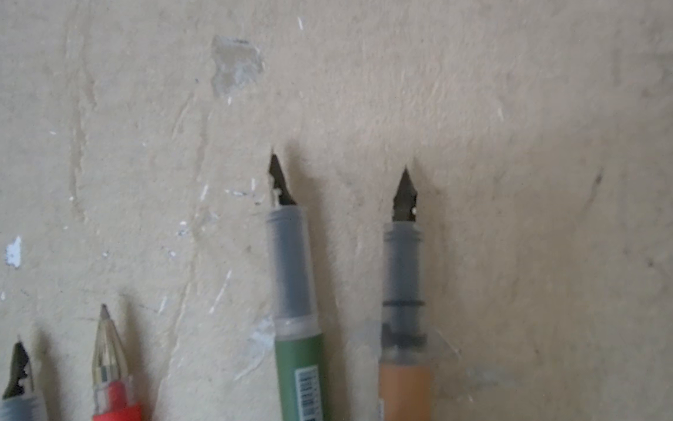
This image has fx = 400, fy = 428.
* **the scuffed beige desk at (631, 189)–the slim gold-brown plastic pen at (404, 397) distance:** 7 centimeters
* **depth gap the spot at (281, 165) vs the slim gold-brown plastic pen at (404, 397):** 3 centimeters
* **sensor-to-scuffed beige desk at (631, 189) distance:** 9 centimeters
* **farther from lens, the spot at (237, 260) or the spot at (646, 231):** The spot at (237, 260)
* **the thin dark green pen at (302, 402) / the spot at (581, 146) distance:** 9 centimeters
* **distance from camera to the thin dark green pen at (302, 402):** 9 centimeters
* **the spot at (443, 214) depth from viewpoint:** 10 centimeters
